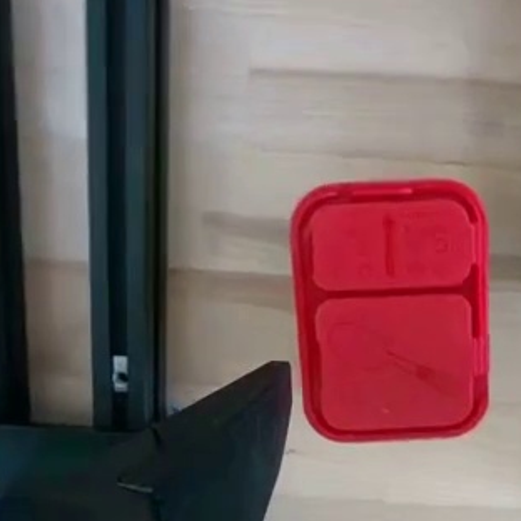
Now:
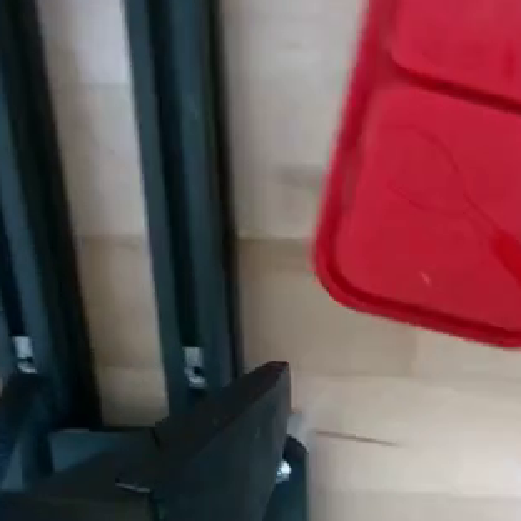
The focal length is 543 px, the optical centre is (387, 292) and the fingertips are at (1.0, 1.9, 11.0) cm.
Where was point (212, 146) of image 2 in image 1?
[151, 195]
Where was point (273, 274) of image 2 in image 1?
[196, 299]
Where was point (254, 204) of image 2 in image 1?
[183, 239]
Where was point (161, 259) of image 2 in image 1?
[99, 286]
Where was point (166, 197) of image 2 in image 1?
[107, 237]
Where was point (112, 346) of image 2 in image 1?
[46, 352]
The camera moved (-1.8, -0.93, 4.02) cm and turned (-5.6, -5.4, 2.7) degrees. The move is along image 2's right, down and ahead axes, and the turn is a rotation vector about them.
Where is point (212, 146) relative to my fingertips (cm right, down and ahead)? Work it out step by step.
Same point in image 1: (151, 195)
Lens distortion: small, but the shift is too small to rely on once the turn is undone
Depth by eye ≈ 15.3 cm
Right of the camera = (x − centre x) × depth / focal length = (212 − 387) × 15.3 / 543 = -4.9 cm
Down from the camera = (y − centre y) × depth / focal length = (146 − 292) × 15.3 / 543 = -4.1 cm
Offset = (right, down, depth) − fingertips = (-4.9, -4.1, 15.3) − (1.0, 1.9, 11.0) = (-5.9, -6.0, 4.3) cm
Between the fingers? no
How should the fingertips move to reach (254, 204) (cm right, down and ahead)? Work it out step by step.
Same point in image 1: (183, 239)
Lens distortion: small
Corrected for the turn = (183, 239) rotated by (5.6, 5.4, -2.7) degrees = (234, 196)
Parallax in x = 234 − 254 = -20 px
Pixels from centre = 234 − 387 = -153 px
Depth = (focal length × move right − pixels from centre × move ahead) / parallax = (543 × (-1.8) − (-153) × 4.02) / (-20) = (-977.4 − (-615.06)) / (-20) = -362.34 / (-20) = 18.1 cm
Right of the camera = (x − centre x) × depth / focal length = (254 − 387) × 18.1 / 543 = -4.4 cm
Down from the camera = (y − centre y) × depth / focal length = (204 − 292) × 18.1 / 543 = -2.9 cm
Offset = (right, down, depth) − fingertips = (-4.4, -2.9, 18.1) − (1.0, 1.9, 11.0) = (-5.4, -4.8, 7.1) cm
Between the fingers? no
